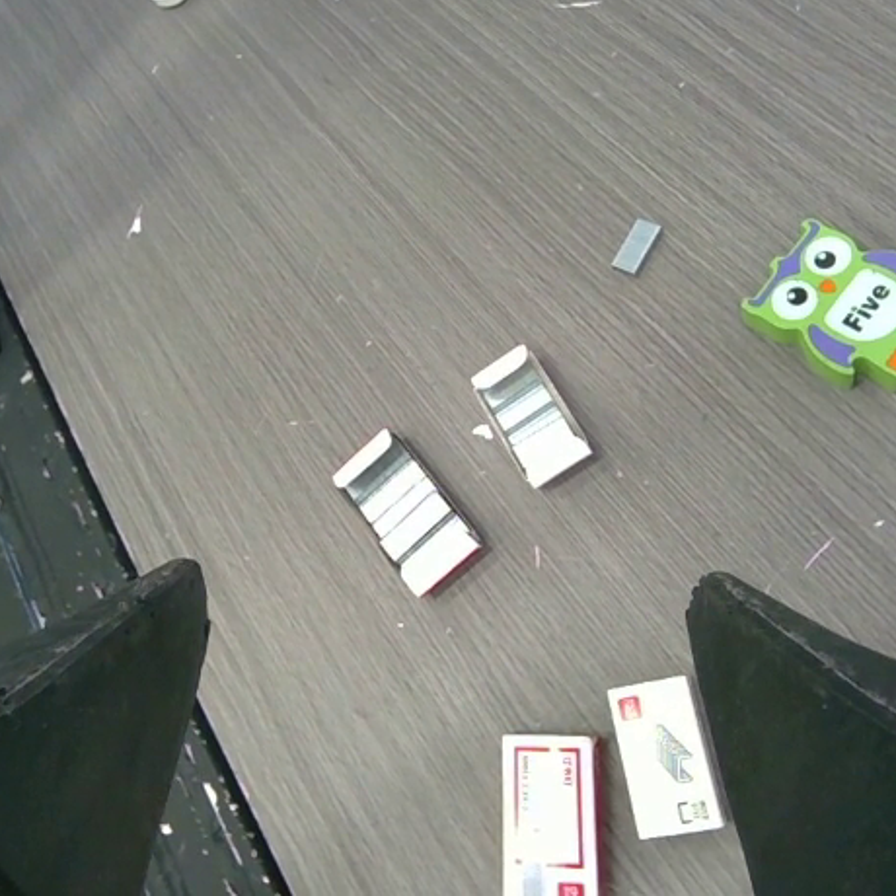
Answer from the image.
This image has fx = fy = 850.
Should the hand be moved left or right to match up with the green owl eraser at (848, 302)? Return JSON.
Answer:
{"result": "right"}
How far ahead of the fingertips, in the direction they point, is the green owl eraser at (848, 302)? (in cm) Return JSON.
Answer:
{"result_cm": 17.4}
